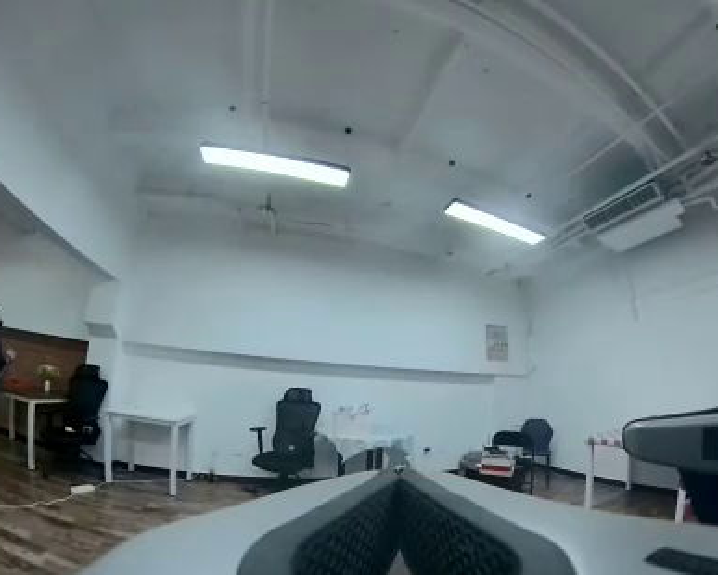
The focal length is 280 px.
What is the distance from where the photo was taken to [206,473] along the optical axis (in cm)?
274.6

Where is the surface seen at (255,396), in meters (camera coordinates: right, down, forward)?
(-1.298, 1.293, 3.202)

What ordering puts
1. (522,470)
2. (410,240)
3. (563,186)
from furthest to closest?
(410,240) → (563,186) → (522,470)

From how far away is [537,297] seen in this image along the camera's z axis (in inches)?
169.91

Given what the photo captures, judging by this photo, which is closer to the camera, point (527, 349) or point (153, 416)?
point (153, 416)

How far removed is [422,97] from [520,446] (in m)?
3.71

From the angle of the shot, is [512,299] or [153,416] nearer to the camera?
[153,416]

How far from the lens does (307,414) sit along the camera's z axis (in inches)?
117.12

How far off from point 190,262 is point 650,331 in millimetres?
5939

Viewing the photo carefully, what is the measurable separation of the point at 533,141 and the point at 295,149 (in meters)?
2.50

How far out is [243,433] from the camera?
9.910 feet

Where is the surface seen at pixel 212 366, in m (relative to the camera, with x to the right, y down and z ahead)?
(-1.815, 0.917, 3.197)

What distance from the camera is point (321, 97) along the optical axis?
2431 millimetres

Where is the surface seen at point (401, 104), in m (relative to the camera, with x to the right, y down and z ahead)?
(0.357, -1.725, 2.429)

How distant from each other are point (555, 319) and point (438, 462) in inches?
115.67

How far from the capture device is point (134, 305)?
3155 mm

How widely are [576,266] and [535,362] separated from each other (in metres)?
1.74

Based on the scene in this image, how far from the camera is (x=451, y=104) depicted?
2.34 metres

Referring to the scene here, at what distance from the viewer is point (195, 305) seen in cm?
335.1

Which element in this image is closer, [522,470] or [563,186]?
[522,470]

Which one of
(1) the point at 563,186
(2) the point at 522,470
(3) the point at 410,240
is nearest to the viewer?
(2) the point at 522,470

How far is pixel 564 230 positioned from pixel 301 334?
151.38 inches

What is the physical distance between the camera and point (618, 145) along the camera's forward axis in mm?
2149
